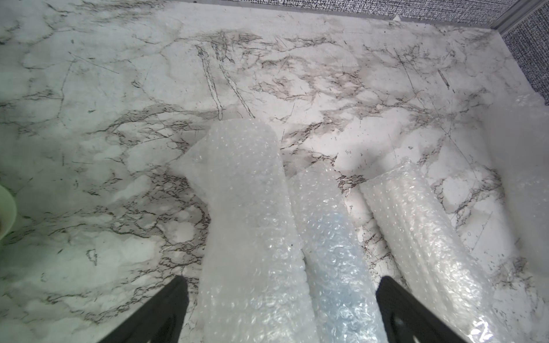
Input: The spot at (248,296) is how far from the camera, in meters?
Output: Seen from the camera, the spot at (248,296) lies at a depth of 0.144 meters.
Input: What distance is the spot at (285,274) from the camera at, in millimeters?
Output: The spot at (285,274) sits 155 millimeters from the camera.
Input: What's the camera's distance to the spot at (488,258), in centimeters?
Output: Looking through the camera, the spot at (488,258) is about 28.8 centimeters away.
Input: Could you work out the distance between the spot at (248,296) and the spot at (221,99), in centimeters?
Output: The real-world distance between the spot at (248,296) and the spot at (221,99) is approximately 23.1 centimeters.
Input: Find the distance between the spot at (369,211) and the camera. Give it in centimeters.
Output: The spot at (369,211) lies at roughly 27.3 centimeters from the camera.
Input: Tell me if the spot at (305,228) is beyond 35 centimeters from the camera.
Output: no
